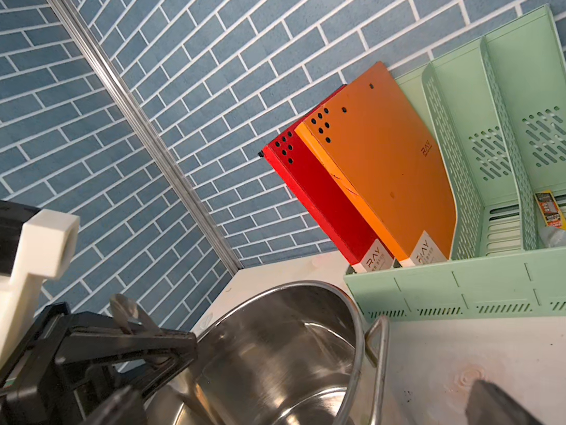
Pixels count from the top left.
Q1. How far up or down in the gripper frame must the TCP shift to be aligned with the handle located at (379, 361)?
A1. 0.131 meters down

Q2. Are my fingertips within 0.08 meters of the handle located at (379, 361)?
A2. no

